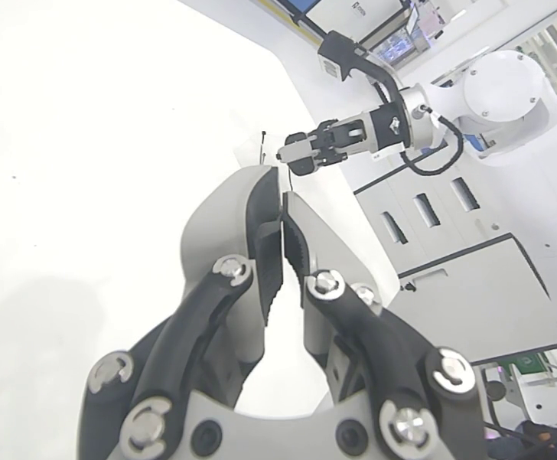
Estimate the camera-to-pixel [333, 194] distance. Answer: About 68 cm.
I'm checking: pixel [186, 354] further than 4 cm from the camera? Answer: Yes.
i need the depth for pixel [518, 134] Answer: About 35 cm.
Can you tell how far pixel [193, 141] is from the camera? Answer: About 41 cm.
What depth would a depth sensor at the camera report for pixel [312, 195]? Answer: About 60 cm.
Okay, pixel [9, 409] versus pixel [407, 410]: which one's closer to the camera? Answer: Pixel [407, 410].
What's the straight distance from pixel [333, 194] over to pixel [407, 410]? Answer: About 63 cm.
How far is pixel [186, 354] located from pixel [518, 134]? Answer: About 41 cm.
